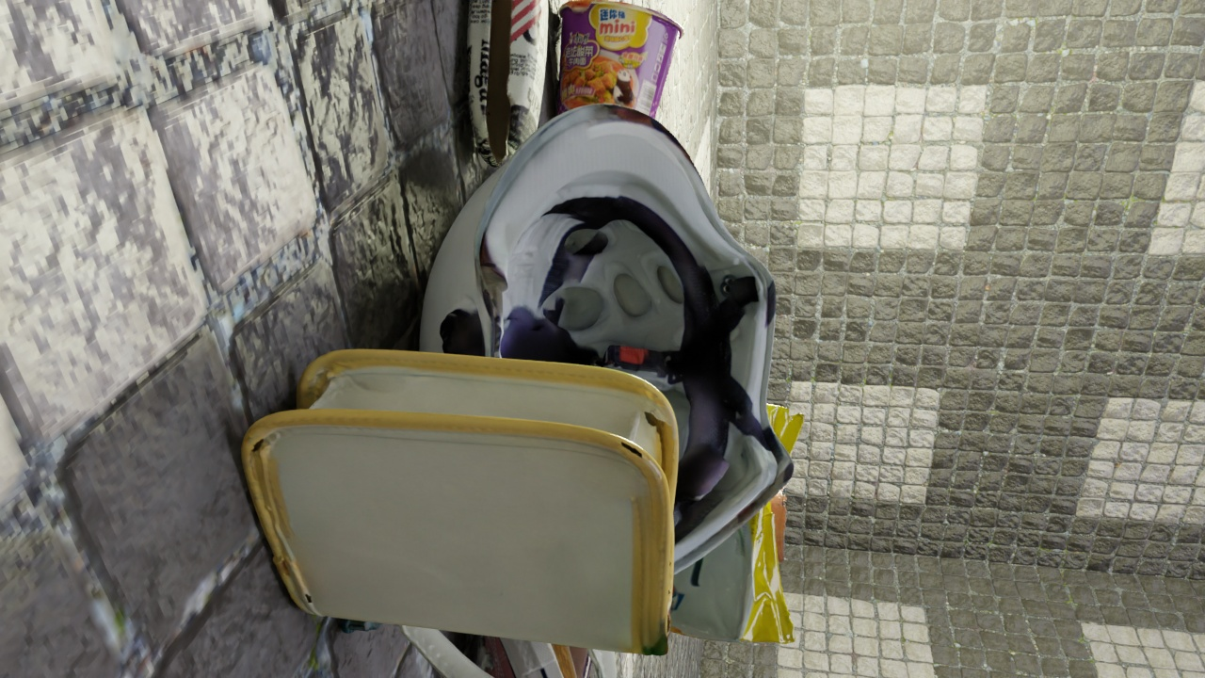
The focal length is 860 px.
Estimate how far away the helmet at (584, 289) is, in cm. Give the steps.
Edge pixels: (468, 200), (788, 482)
Real size: about 25.2 cm
Apparent size = sqrt((788 - 468)^2 + (482 - 200)^2) = 427 px
Distance = focal length * real size / apparent size = 860 * 25.2 / 427 = 50.8 cm
